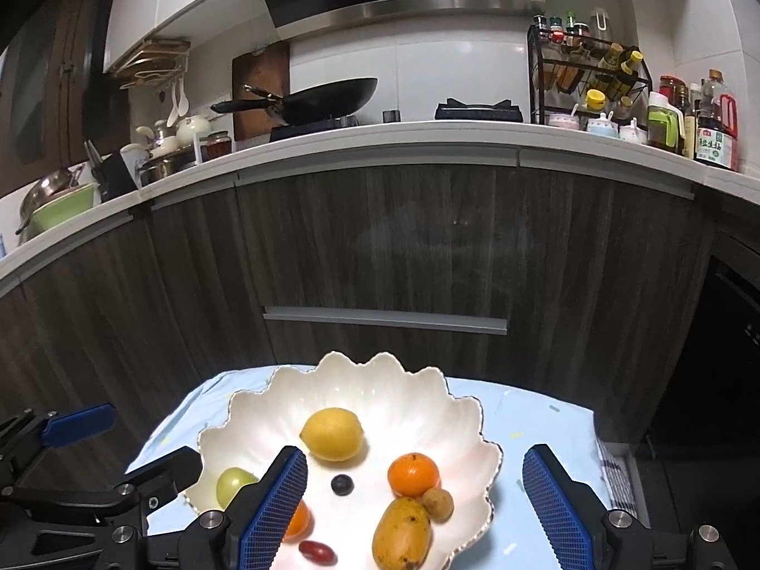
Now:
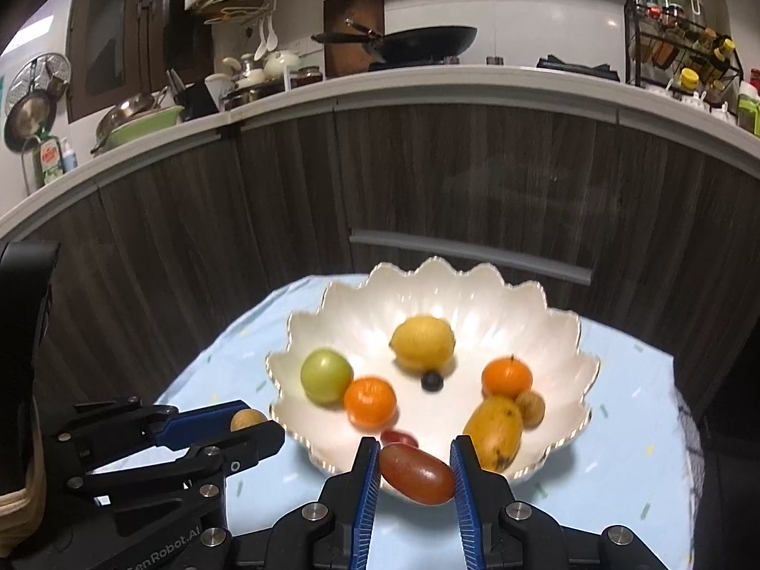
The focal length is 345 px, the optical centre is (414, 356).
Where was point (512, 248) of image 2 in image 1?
[422, 307]
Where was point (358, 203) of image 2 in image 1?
[266, 279]
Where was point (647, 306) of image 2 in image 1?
[569, 343]
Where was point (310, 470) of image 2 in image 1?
out of view
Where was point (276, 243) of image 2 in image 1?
[195, 323]
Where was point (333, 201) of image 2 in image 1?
[243, 279]
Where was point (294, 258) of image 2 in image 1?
[214, 337]
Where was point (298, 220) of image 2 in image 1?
[213, 300]
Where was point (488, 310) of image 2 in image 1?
[390, 399]
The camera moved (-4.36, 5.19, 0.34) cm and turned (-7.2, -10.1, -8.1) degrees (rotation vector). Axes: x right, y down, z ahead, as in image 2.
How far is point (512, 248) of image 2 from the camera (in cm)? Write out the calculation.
Match in image 1: (422, 307)
Lens distortion: too large to triangulate
Estimated depth ≈ 66.7 cm
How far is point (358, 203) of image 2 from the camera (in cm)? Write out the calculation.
Match in image 1: (266, 279)
Lens distortion: too large to triangulate
Estimated depth ≈ 75.1 cm
